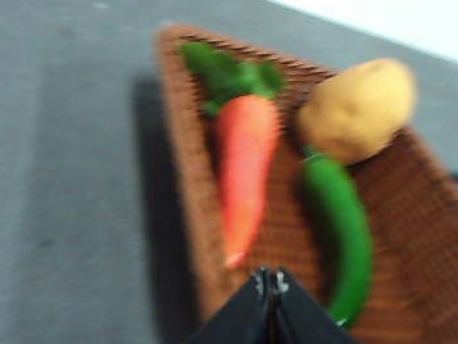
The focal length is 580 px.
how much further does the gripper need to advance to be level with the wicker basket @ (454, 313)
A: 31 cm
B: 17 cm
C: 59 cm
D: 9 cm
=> B
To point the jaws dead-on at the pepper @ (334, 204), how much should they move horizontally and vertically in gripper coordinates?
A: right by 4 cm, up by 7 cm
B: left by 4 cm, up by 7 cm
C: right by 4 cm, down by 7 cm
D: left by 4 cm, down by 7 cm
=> C
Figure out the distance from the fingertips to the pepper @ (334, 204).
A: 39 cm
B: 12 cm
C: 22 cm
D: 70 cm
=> C
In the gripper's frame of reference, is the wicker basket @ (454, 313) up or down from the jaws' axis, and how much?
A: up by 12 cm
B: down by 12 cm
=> B
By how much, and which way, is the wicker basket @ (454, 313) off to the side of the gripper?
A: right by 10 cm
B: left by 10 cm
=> A
